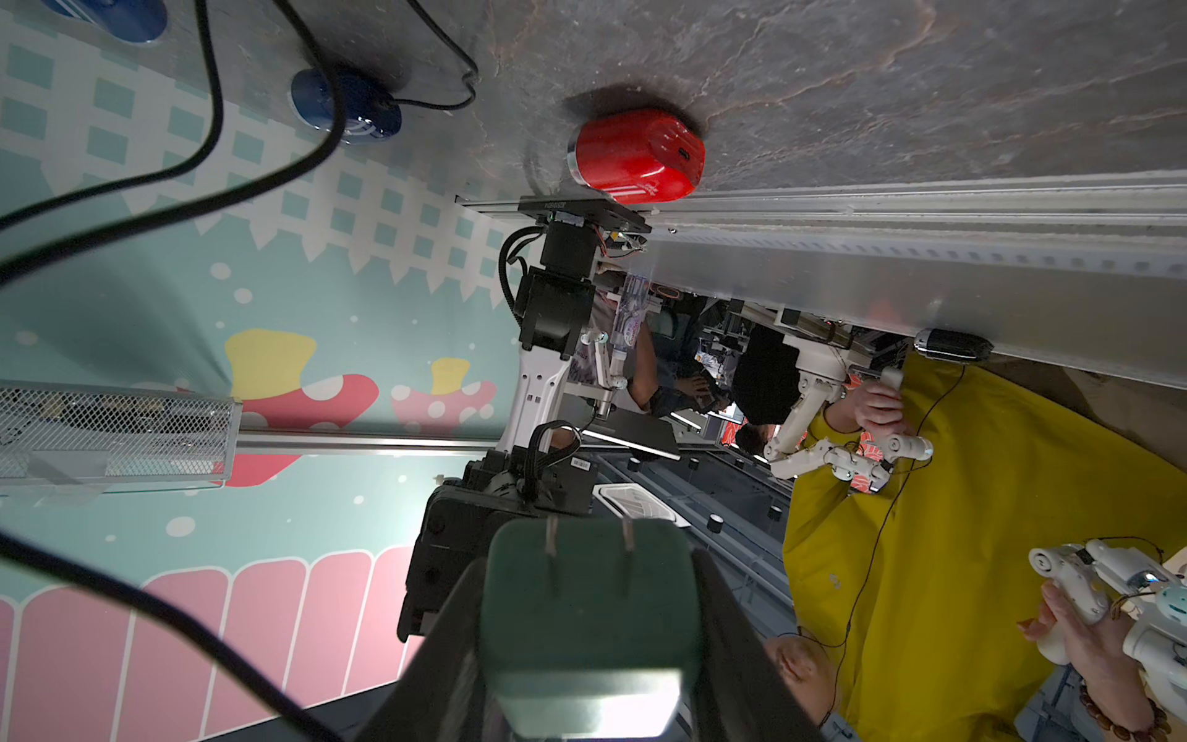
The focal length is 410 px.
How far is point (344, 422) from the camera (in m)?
0.706
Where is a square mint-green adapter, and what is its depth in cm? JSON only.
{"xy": [591, 609], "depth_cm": 7.7}
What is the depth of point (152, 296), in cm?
53.3
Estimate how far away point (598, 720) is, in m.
0.080
